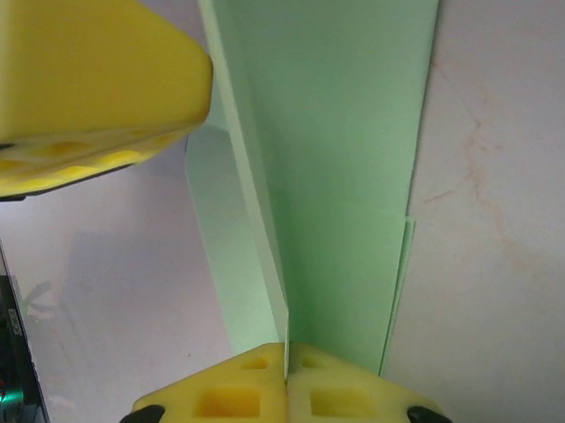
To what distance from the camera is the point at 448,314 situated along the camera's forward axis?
75 mm

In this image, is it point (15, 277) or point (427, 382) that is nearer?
point (427, 382)

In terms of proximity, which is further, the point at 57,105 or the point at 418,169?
the point at 418,169

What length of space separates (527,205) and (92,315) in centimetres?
22.0

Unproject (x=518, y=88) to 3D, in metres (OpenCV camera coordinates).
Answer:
(0.042, -0.022, 0.070)

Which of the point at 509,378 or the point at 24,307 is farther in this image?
the point at 24,307

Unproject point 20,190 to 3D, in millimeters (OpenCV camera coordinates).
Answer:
(-62, -5, 93)

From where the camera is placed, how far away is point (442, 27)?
0.269ft

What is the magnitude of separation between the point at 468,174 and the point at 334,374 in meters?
0.046

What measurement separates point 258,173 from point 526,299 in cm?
7.5

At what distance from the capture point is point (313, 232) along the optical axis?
0.100m

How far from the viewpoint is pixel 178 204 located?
15.7cm

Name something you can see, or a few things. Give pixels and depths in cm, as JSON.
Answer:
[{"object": "paper", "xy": [348, 172], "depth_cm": 9.3}]

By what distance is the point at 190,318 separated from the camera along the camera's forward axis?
0.143m

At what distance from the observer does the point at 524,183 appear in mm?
68

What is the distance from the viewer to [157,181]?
0.173 m

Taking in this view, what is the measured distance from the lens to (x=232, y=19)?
0.130 m

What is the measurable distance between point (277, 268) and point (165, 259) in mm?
72
